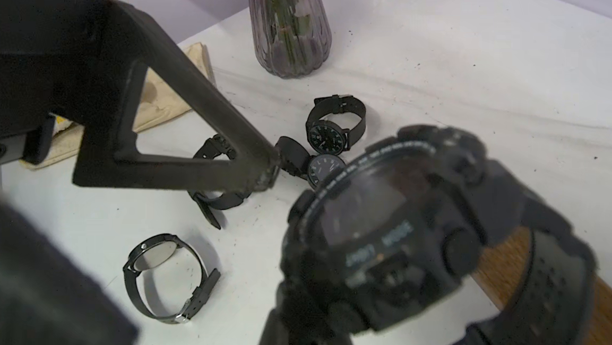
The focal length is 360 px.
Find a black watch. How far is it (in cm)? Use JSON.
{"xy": [330, 139], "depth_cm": 36.2}
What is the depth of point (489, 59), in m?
0.431
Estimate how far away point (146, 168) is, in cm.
13.3
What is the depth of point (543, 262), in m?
0.085
